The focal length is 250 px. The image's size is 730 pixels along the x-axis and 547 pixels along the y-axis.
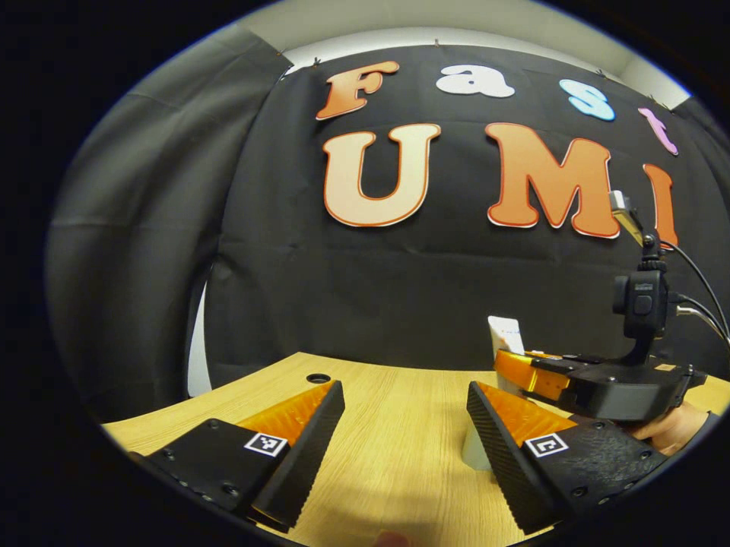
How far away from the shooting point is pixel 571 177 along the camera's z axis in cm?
40.6

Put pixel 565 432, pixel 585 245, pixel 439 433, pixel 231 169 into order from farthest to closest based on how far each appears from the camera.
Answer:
pixel 231 169
pixel 585 245
pixel 439 433
pixel 565 432

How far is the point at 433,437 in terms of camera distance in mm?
289

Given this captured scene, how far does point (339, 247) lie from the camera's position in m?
0.62

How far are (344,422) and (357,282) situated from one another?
0.37m

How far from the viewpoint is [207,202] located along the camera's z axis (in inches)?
22.06

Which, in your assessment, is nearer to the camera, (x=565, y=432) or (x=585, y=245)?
(x=565, y=432)

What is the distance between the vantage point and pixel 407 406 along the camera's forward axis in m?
0.40

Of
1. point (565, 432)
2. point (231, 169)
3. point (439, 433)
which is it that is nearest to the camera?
point (565, 432)

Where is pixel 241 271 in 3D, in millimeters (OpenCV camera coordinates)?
(-360, -8, 642)

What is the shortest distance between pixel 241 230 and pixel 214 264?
0.14m

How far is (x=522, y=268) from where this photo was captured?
48.5 cm

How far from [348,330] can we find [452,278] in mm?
308

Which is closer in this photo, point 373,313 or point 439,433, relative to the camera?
point 439,433

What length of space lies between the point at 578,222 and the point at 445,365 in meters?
0.54

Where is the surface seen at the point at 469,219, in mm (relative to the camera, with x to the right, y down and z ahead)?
(242, -146, 521)

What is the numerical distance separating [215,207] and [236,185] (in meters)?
0.10

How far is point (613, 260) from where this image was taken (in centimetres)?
38.2

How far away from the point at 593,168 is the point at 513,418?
73.1 cm

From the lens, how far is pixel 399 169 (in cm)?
56.4

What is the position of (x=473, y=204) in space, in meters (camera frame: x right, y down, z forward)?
(0.252, -0.189, 0.515)

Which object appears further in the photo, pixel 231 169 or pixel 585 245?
pixel 231 169

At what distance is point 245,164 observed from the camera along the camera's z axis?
2.056 ft
